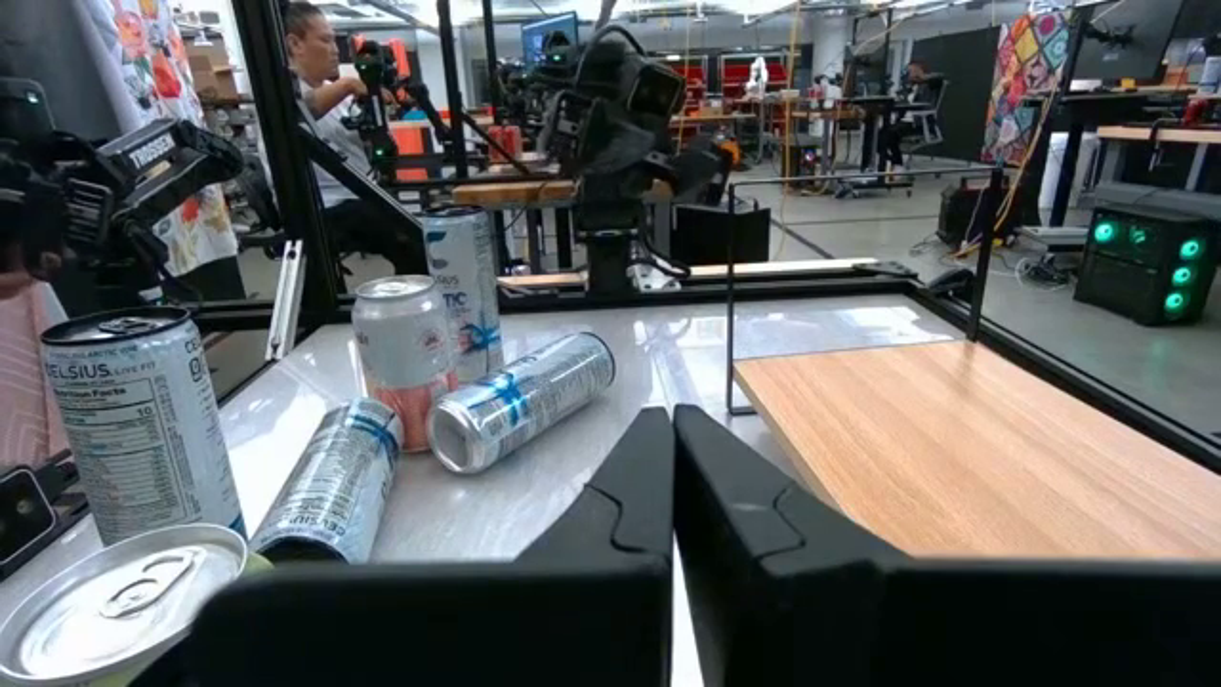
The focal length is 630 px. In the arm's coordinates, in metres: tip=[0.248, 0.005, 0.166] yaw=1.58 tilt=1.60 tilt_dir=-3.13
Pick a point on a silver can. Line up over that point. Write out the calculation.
Silver can: at (401, 325)
Spot straight below the gripper: below the picture
Offset right in the picture ≈ -0.155 m
Offset up in the picture ≈ 0.306 m
Picture right, in the arm's axes = (cos(yaw), sin(yaw)) = (cos(1.58), sin(1.58)) = (-0.009, 1.000)
Picture up, in the arm's axes = (-sin(yaw), cos(yaw)) = (-1.000, -0.009)
Move = offset right × picture right + offset up × picture up = -0.155 × (-0.009, 1.000) + 0.306 × (-1.000, -0.009) = (-0.305, -0.158) m
New position = tip + move = (0.248, 0.005) + (-0.305, -0.158) = (-0.057, -0.153) m
Length of the move = √((-0.305)² + (-0.158)²) = 0.343 m
Already lined up (within 0.02 m)? 0.343 ≥ 0.02, so no
